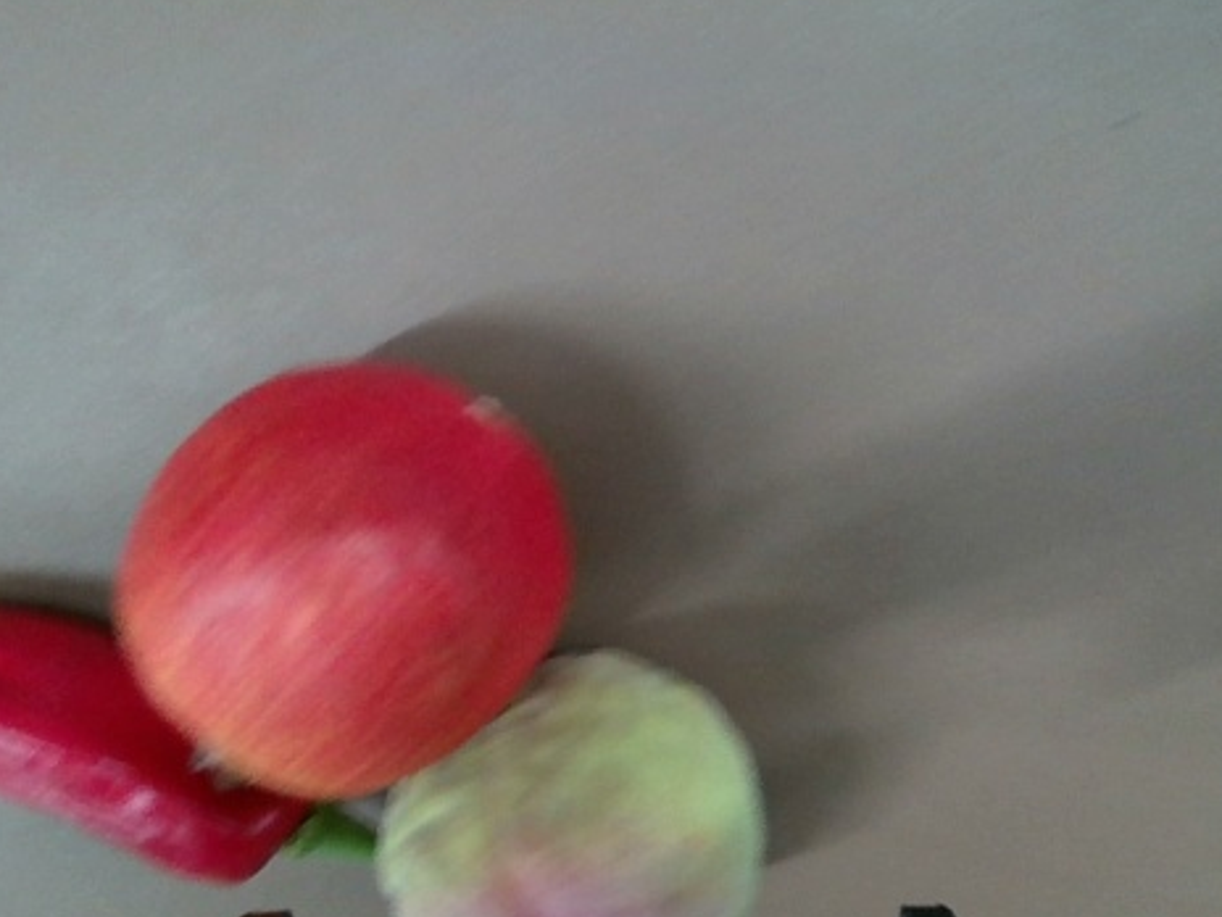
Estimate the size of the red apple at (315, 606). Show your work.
True size ≈ 7.4 cm
Edge pixels: (200, 739), (493, 403)
Size in the image = sqrt((493 - 200)^2 + (739 - 403)^2) = 446 px
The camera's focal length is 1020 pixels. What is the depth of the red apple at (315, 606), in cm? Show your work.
Distance = focal length * true size / size in the image = 1020 * 7.4 / 446 = 16.9 cm
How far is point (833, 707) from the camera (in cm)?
22.9
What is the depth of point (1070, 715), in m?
0.225
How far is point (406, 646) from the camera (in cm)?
16.1
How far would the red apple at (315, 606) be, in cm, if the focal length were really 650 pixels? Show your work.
Distance = focal length * true size / size in the image = 650 * 7.4 / 446 = 10.8 cm
